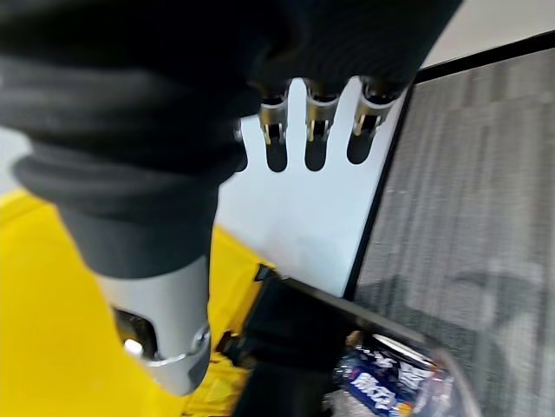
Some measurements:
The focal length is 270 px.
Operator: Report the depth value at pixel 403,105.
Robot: Maybe 83.1 cm.
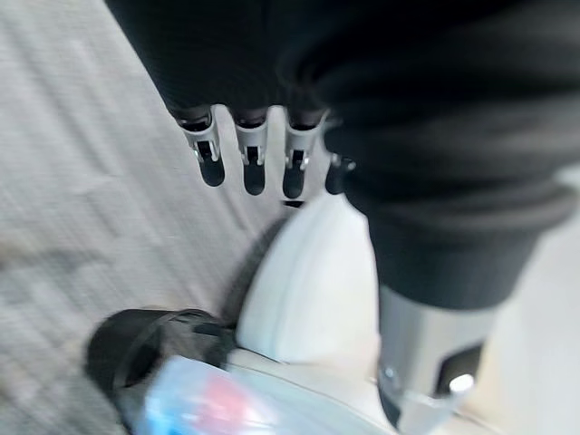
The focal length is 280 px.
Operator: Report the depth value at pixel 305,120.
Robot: Maybe 11.8 cm.
